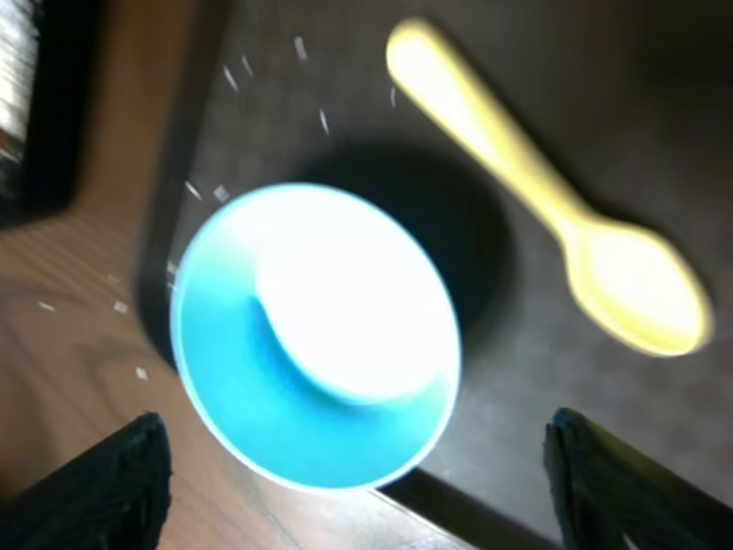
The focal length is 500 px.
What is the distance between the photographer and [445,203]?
0.668 feet

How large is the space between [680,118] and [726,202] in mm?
33

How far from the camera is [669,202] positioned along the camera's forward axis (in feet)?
0.58

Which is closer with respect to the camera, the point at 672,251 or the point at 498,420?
the point at 672,251

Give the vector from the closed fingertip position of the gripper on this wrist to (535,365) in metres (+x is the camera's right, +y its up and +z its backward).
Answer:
(0.072, -0.002, -0.108)

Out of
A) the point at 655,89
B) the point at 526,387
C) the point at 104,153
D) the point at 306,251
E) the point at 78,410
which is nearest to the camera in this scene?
the point at 655,89

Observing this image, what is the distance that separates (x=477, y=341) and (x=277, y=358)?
94 millimetres

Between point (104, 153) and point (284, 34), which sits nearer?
point (284, 34)

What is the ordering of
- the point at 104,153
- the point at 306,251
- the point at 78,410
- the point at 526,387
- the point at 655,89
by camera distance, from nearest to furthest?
the point at 655,89
the point at 526,387
the point at 306,251
the point at 104,153
the point at 78,410

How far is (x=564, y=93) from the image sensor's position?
0.599 feet

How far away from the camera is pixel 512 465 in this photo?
0.21 meters

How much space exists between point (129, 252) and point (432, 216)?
17.0cm

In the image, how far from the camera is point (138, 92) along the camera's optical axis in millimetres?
249

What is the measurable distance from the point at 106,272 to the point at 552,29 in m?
0.25

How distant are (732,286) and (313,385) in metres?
0.17

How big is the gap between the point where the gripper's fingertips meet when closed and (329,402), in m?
0.14

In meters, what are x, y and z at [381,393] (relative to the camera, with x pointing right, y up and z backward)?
(0.006, -0.054, -0.228)

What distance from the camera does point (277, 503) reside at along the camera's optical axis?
26.2 cm

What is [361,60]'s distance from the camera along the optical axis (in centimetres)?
20.5

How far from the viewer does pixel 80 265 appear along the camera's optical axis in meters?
0.28

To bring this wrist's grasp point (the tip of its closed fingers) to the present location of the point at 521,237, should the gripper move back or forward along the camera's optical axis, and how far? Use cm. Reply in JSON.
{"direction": "forward", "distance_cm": 10.1}

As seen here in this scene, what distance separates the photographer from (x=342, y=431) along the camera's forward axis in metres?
0.22

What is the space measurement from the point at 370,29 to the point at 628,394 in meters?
0.18

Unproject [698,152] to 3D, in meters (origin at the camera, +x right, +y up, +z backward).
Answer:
(0.113, 0.042, -0.172)

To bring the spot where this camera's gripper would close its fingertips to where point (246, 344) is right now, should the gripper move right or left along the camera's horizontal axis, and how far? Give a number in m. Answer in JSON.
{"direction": "left", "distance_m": 0.052}

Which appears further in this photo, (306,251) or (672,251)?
(306,251)

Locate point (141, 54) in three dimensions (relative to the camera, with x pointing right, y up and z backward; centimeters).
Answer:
(-11.4, 11.2, -24.5)
